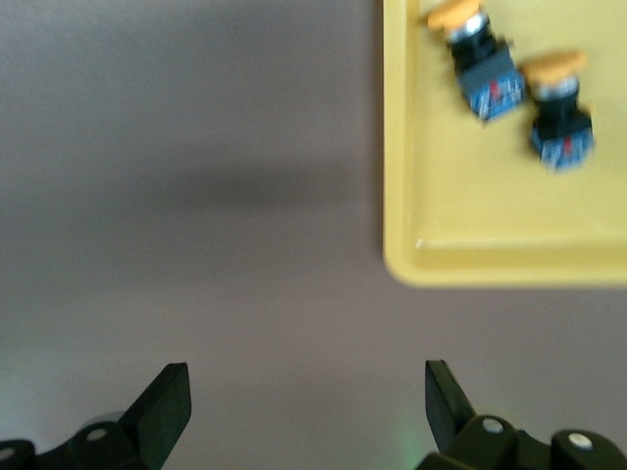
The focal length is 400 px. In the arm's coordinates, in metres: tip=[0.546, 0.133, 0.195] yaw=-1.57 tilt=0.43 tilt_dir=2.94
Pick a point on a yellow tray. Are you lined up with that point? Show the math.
Yellow tray: pixel (478, 215)
Going straight down, the gripper lands at: (340, 174)
Offset right in the picture ≈ 0.119 m
Offset up in the picture ≈ -0.035 m
Picture right, in the arm's axes = (cos(yaw), sin(yaw)) = (cos(-1.57), sin(-1.57)) = (0.001, -1.000)
Picture up, in the arm's axes = (-sin(yaw), cos(yaw)) = (1.000, 0.001)
Move = offset right * picture right + offset up * picture up = 0.119 * (0.001, -1.000) + (-0.035) * (1.000, 0.001) = (-0.035, -0.119) m
Target = tip + move = (0.546, 0.133) + (-0.035, -0.119) = (0.511, 0.014) m
Length of the move = sqrt((-0.035)^2 + (-0.119)^2) = 0.124 m
Lined up (within 0.02 m)? 0.124 >= 0.02, so no
